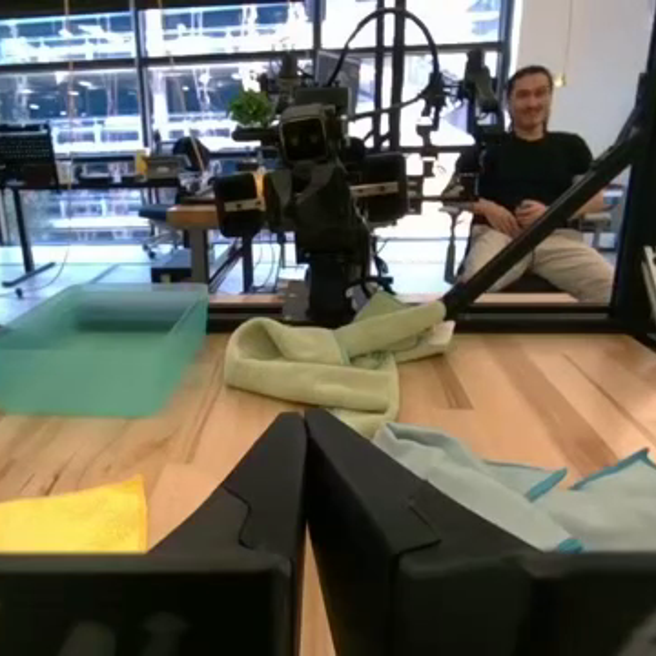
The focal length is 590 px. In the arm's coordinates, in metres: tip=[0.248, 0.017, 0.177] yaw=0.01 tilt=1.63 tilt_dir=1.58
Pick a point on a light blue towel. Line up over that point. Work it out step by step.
Light blue towel: at (633, 509)
Going straight down, the gripper lands: below the picture
Error right in the picture ~ 0.235 m
Error up in the picture ~ 0.232 m
Picture right, in the arm's axes = (cos(yaw), sin(yaw)) = (cos(0.01), sin(0.01)) = (1.000, 0.010)
Picture up, in the arm's axes = (-sin(yaw), cos(yaw)) = (-0.010, 1.000)
Move = error right * picture right + error up * picture up = 0.235 * (1.000, 0.010) + 0.232 * (-0.010, 1.000) = (0.233, 0.234) m
New position = tip + move = (0.248, 0.017) + (0.233, 0.234) = (0.481, 0.251) m
Distance to move = sqrt(0.233**2 + 0.234**2) = 0.330 m
Lined up to begin with (within 0.02 m)? 0.330 >= 0.02, so no
